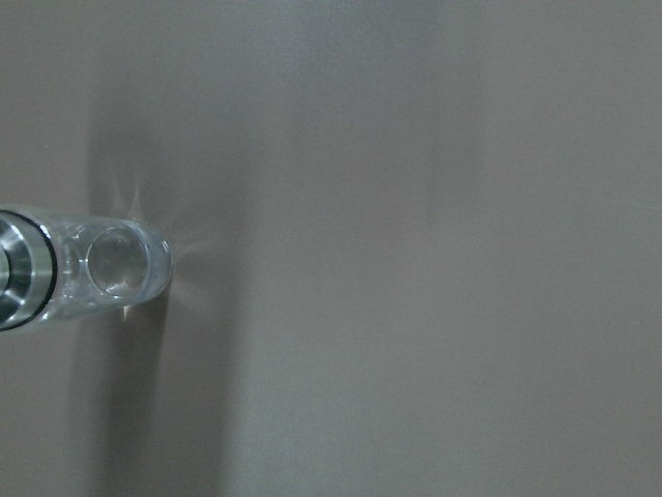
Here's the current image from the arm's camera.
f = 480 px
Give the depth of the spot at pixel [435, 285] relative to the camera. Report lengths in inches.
about 14.3 inches
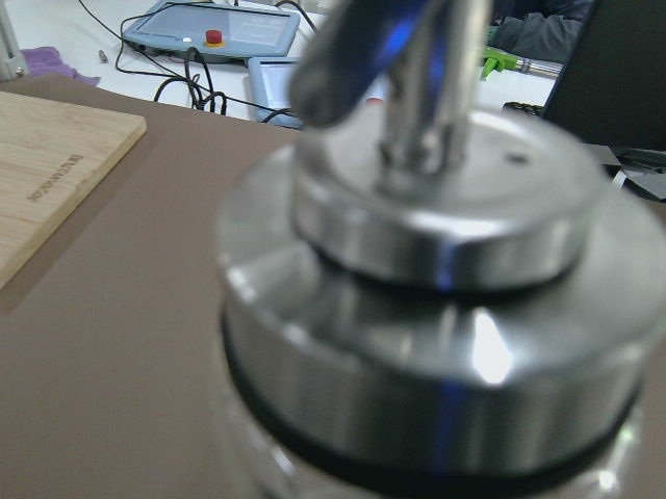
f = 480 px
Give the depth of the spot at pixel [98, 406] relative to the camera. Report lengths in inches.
about 11.4 inches
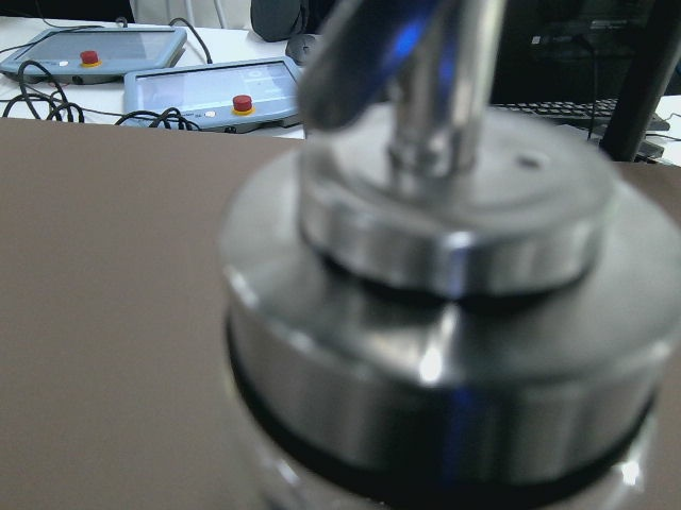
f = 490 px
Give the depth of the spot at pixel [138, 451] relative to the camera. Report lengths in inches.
about 10.7 inches
